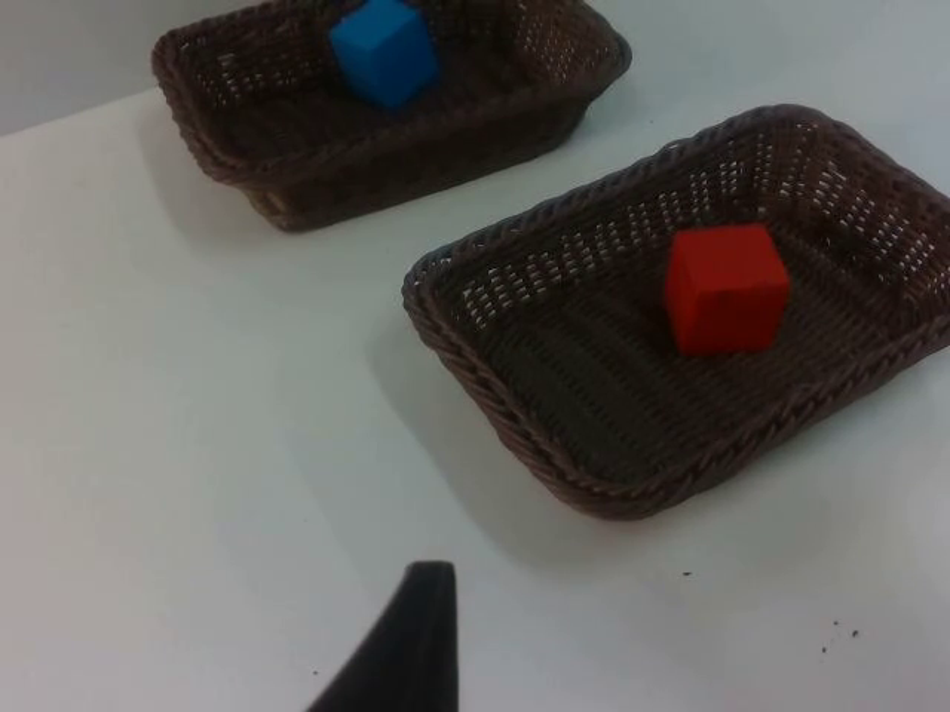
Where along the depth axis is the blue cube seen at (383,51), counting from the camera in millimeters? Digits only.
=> 627
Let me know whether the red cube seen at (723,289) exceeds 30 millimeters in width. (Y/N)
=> Y
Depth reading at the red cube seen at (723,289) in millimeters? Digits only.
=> 469
